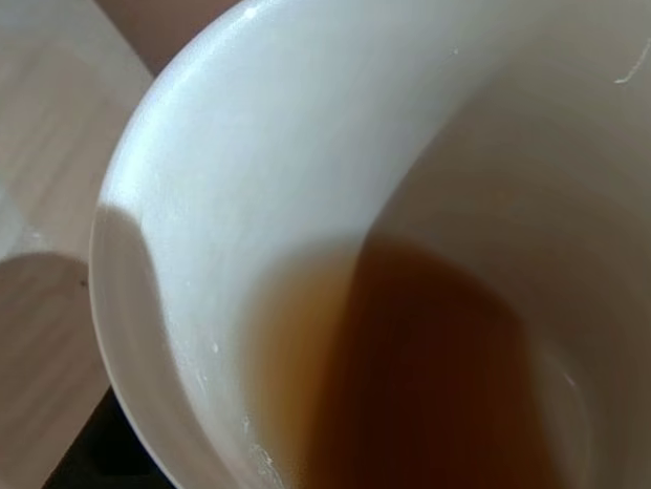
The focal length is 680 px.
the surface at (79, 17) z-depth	11.0 in.
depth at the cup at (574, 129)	3.6 in.
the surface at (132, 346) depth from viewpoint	2.5 in.
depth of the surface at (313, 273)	4.4 in.
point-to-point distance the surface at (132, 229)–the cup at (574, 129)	2.4 in.
